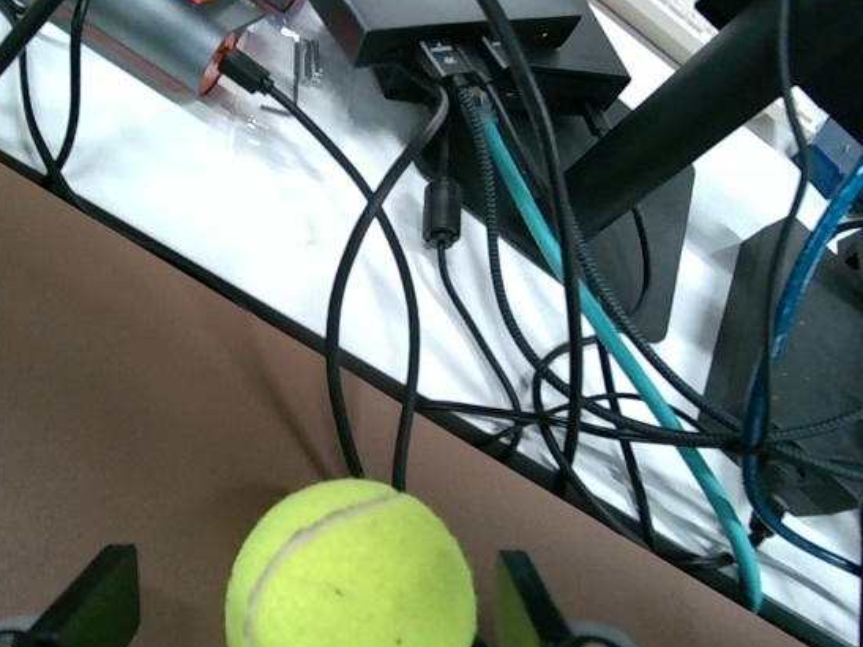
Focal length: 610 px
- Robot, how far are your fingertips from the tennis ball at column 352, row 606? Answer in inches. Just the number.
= 1.2
